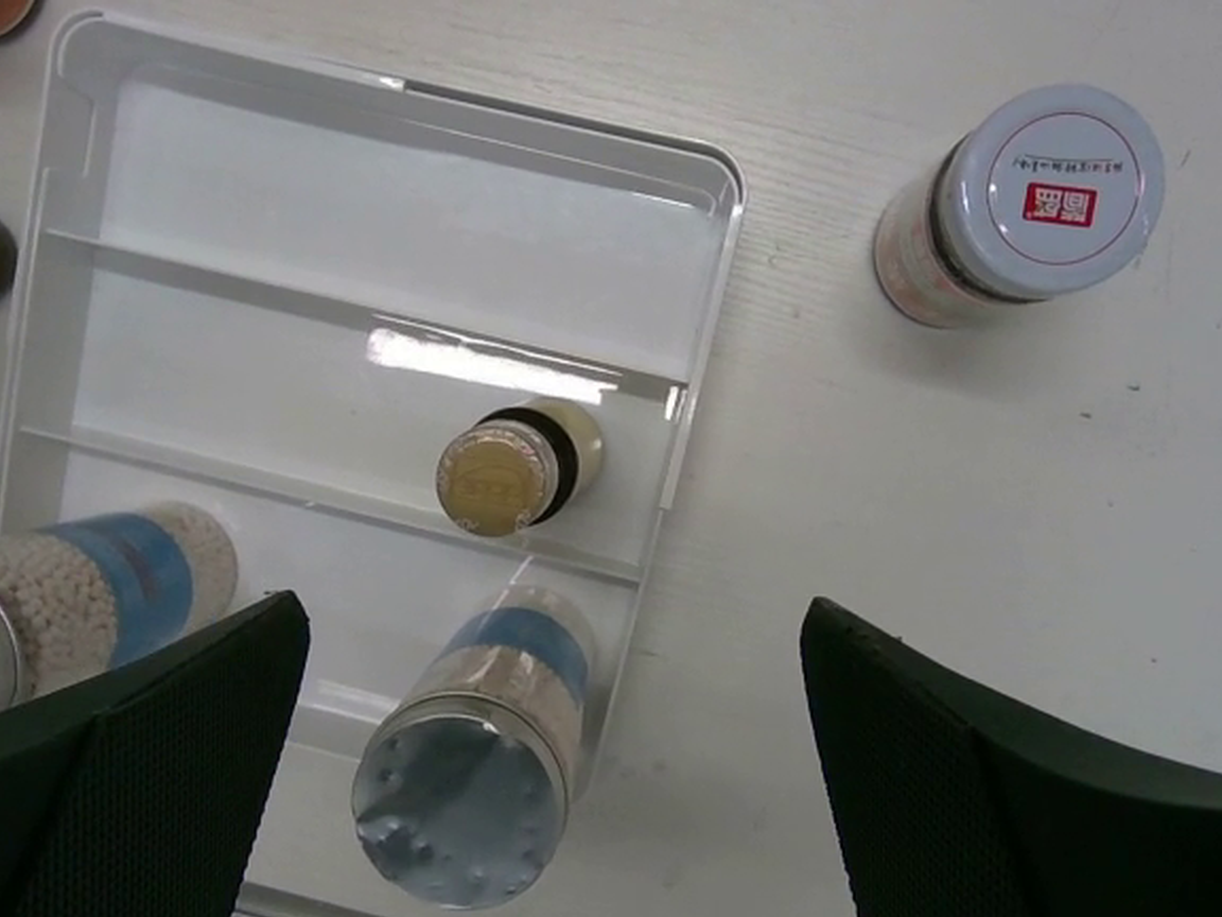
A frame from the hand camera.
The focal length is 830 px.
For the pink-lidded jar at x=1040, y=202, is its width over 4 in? no
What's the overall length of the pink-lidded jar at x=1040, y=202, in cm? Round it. Maybe 10 cm.
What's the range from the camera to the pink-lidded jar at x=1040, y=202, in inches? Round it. Depth: 10 in.
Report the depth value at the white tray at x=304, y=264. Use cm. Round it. 35 cm from the camera.
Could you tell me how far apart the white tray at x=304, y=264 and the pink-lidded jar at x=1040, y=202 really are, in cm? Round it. That's roughly 28 cm.
